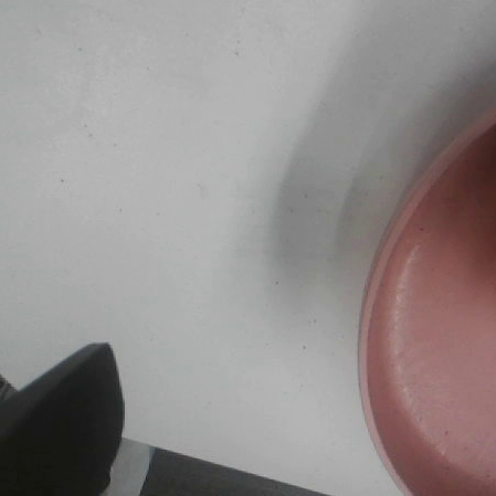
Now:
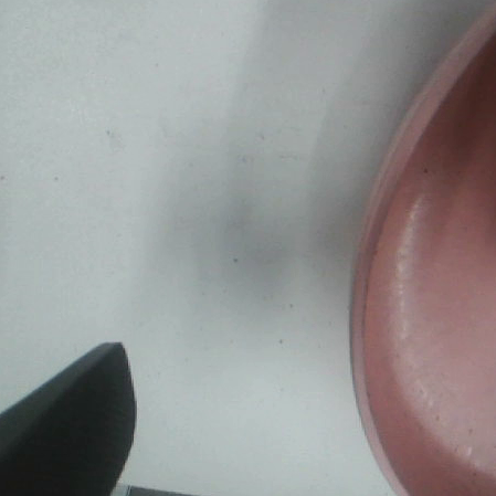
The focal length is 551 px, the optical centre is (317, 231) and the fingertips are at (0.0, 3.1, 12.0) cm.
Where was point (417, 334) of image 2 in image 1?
[408, 350]
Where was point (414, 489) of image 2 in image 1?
[397, 473]
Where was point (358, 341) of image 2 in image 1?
[364, 350]
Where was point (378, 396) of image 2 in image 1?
[376, 395]
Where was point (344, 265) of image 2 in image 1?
[357, 293]
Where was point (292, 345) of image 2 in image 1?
[312, 351]
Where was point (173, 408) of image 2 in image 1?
[217, 391]
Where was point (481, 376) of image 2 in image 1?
[456, 389]
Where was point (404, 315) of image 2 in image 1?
[399, 335]
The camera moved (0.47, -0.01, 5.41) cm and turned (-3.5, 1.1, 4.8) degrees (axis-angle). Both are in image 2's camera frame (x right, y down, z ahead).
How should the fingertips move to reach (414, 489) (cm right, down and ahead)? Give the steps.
Same point in image 1: (397, 473)
Lens distortion: small
Without the rotation = (397, 473) rotated by (3.5, -1.1, -4.8) degrees = (402, 426)
Disparity in y = 426 - 489 = -63 px
Pixels from centre = 426 - 231 = 195 px
Depth = (focal length × move down - pixels from centre × move ahead) / disparity = (551 × (-0.01) - 195 × 5.41) / (-63) = (-5.51 - 1054.95) / (-63) = -1060.46 / (-63) = 16.8 cm
Right of the camera = (x - centre x) × depth / focal length = (414 - 317) × 16.8 / 551 = 3.0 cm
Down from the camera = (y - centre y) × depth / focal length = (489 - 231) × 16.8 / 551 = 7.9 cm
From the fingertips = (right, down, depth) - fingertips = (3.0, 7.9, 16.8) - (0.0, 3.1, 12.0) = (3.0, 4.8, 4.8) cm
If I closed now, would that point be between the fingertips? no
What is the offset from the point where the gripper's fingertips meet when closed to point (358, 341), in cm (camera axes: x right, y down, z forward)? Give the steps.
Same point in image 1: (364, 350)
Lens distortion: small
Without the rotation = (364, 350) rotated by (3.5, -1.1, -4.8) degrees = (361, 311)
Disparity in y = 311 - 341 = -30 px
Pixels from centre = 311 - 231 = 80 px
Depth = (focal length × move down - pixels from centre × move ahead) / disparity = (551 × (-0.01) - 80 × 5.41) / (-30) = (-5.51 - 432.8) / (-30) = -438.31 / (-30) = 14.6 cm
Right of the camera = (x - centre x) × depth / focal length = (358 - 317) × 14.6 / 551 = 1.1 cm
Down from the camera = (y - centre y) × depth / focal length = (341 - 231) × 14.6 / 551 = 2.9 cm
From the fingertips = (right, down, depth) - fingertips = (1.1, 2.9, 14.6) - (0.0, 3.1, 12.0) = (1.1, -0.2, 2.6) cm
If I closed now, would that point be between the fingertips? no
